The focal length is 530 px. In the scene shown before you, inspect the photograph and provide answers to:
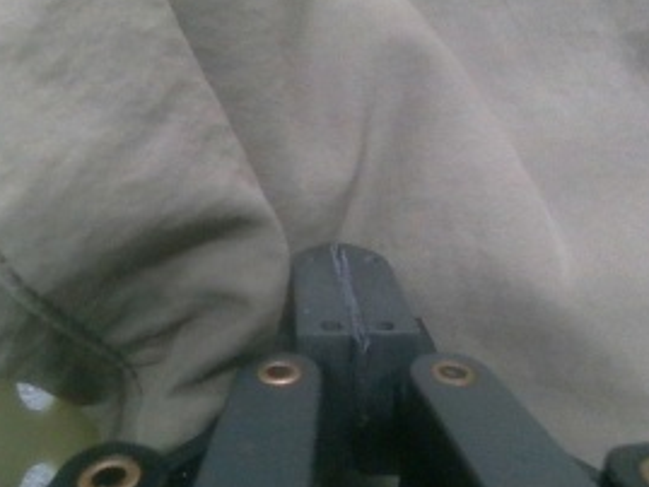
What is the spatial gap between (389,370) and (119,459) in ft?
0.133

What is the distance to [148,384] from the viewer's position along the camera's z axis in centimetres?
9.1

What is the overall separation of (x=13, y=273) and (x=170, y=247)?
0.026 m

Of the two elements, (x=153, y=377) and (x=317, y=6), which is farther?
(x=317, y=6)

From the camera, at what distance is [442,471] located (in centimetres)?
6.3

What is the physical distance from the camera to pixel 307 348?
0.264ft

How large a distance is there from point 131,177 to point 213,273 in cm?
2.1

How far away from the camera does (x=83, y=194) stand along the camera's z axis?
84 millimetres

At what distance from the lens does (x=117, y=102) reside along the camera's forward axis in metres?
0.088

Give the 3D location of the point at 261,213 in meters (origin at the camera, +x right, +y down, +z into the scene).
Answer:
(-0.012, -0.005, 0.094)

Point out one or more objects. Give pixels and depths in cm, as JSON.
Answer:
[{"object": "olive cloth", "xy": [136, 174], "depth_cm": 8.6}]

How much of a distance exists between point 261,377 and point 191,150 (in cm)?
4.2

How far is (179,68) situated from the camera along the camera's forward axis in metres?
0.094

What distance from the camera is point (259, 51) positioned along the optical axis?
4.78 inches

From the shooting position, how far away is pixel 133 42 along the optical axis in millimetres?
92

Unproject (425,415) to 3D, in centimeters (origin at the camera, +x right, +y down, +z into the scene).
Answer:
(1.3, 2.2, 6.8)

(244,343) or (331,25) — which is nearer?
(244,343)
